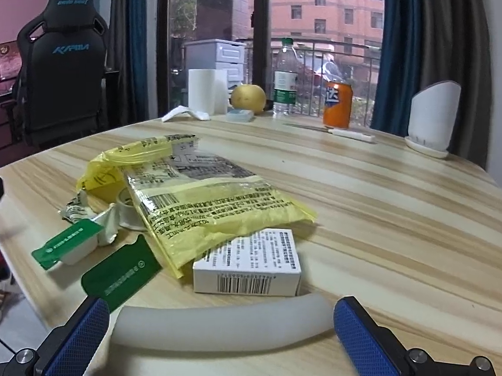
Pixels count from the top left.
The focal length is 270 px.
Prompt: Judging by the photo, is the white carton at pixel (260, 263) more to the left or more to the right than the green card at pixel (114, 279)?
Response: Right

Prompt: in the photo, does the yellow plastic bag at pixel (194, 201) have to go down or up to get to the green card?
Response: Down

Prompt: What is the camera-frame offset (left/right, up/down, forward/back) of the yellow plastic bag at pixel (194, 201) relative to the white carton at pixel (260, 263)? Measure in mm. No need to be exact.
Response: 35 millimetres to the left, then 33 millimetres up, then 22 millimetres forward

Prompt: Horizontally in the photo, is the path from the white plastic tube to the green card to the right or to the left?
Response: Left

Prompt: Where is the white carton at pixel (260, 263) vertically in the frame compared to the white plastic tube, up or down?
Response: Up

